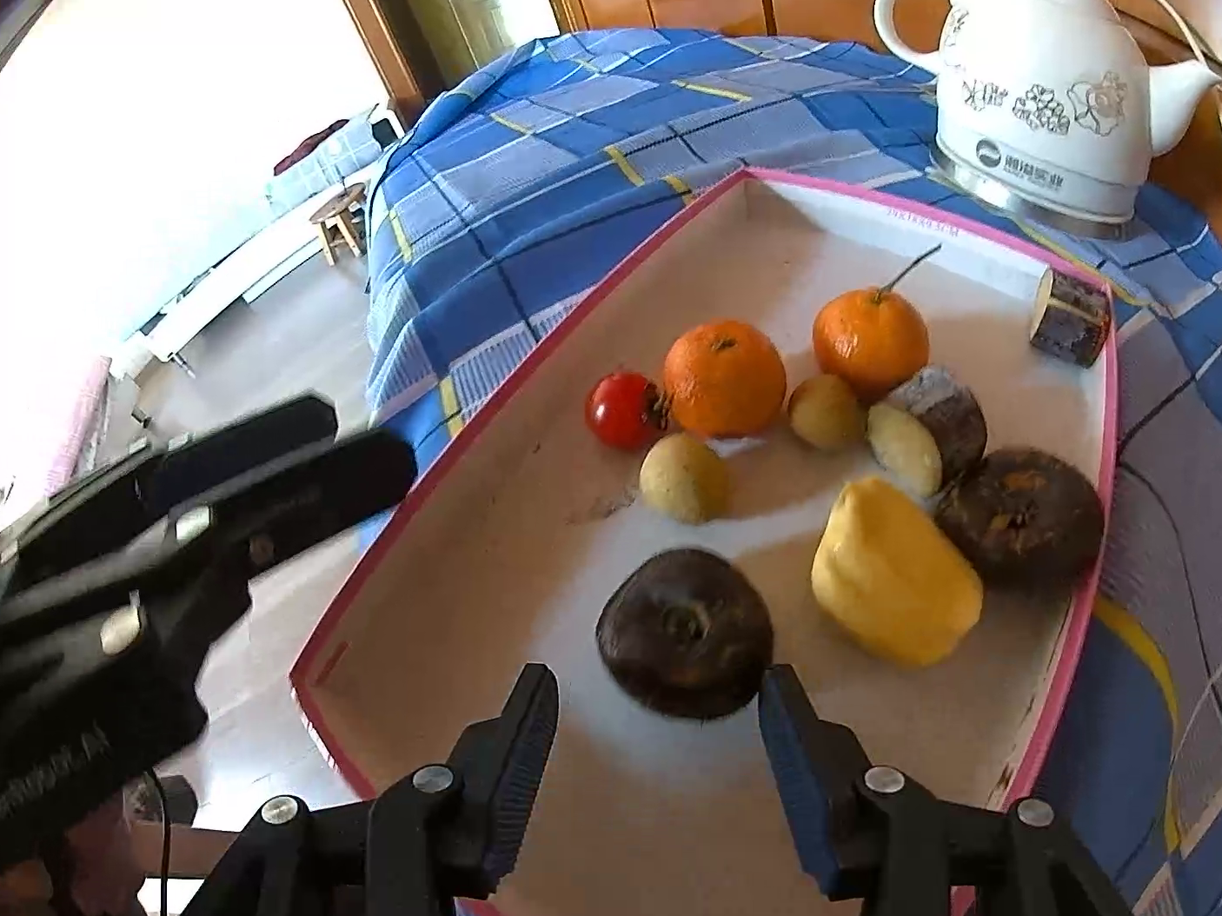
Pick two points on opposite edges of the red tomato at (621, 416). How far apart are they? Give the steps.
Real size ~ 2.6 cm
Edges: (599, 439), (654, 383)
Size in pixels = sqrt((654 - 599)**2 + (439 - 383)**2) = 78 px
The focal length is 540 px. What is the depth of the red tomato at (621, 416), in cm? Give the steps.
Distance from the camera = focal length * real size / size in pixels = 540 * 2.6 / 78 = 18.0 cm
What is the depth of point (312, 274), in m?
1.58
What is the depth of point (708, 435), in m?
0.16
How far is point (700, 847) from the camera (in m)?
0.12
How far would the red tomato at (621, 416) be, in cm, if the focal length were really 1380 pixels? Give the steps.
Distance from the camera = focal length * real size / size in pixels = 1380 * 2.6 / 78 = 46.0 cm
